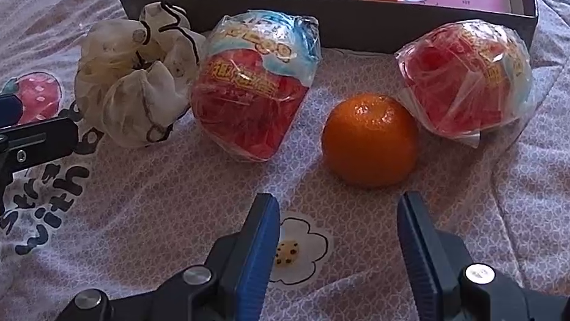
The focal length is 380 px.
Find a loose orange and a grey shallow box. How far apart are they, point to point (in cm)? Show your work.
Loose orange: at (369, 139), depth ~ 14.3 cm
Grey shallow box: at (333, 27), depth ~ 21.9 cm
Gap in the image plane ~ 6.1 cm
Depth gap = 21.9 - 14.3 = 7.6 cm
Distance = sqrt(gap in the image plane**2 + depth gap**2) = sqrt(6.1**2 + 7.6**2) = 9.7 cm
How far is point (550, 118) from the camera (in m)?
0.17
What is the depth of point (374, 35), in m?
0.21
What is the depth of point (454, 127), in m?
0.13
